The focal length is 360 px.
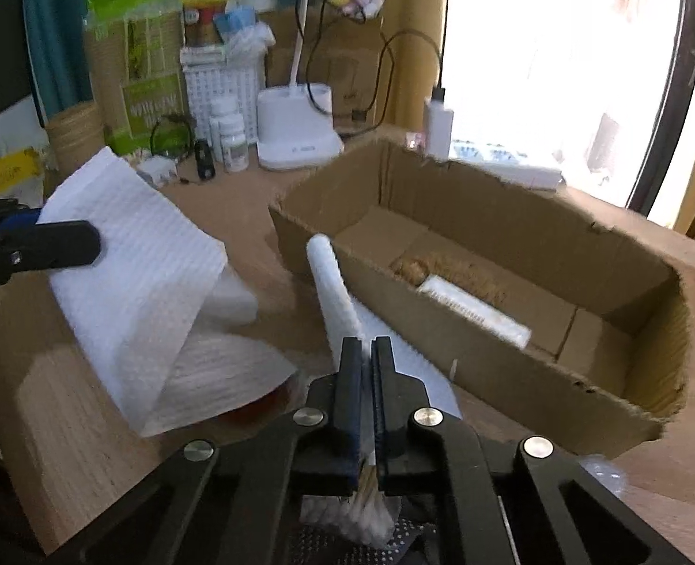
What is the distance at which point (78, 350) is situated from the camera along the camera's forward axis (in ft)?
0.670

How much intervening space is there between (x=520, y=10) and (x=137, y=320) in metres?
1.704

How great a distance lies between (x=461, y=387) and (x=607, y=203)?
338 millimetres

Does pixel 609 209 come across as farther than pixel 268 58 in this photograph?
No

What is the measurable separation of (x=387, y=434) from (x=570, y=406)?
0.349ft

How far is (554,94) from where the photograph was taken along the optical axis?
1.281 m

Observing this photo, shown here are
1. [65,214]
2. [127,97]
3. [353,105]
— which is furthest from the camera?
[353,105]

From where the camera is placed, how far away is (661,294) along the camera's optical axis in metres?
0.171

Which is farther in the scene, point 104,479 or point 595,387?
point 104,479

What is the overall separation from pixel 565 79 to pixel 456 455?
1.715m

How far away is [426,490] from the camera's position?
6.8 centimetres

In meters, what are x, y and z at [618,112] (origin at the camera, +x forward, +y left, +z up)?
(1.089, -1.193, 0.722)

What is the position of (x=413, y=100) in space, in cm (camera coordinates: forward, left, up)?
(51.5, -10.6, 29.3)

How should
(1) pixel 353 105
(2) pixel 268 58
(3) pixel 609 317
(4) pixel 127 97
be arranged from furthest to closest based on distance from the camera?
1. (1) pixel 353 105
2. (2) pixel 268 58
3. (4) pixel 127 97
4. (3) pixel 609 317

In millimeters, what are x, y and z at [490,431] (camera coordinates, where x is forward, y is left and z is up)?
(172, -77, -84)

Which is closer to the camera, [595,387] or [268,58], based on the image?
[595,387]

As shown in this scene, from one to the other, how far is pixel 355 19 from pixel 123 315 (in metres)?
0.415

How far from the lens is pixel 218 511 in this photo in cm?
6.0

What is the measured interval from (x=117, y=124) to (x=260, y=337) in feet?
1.209

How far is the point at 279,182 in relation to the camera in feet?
1.197

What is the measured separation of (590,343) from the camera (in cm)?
20.1

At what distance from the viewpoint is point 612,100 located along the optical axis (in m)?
1.073

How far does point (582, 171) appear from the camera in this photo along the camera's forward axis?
1534 millimetres
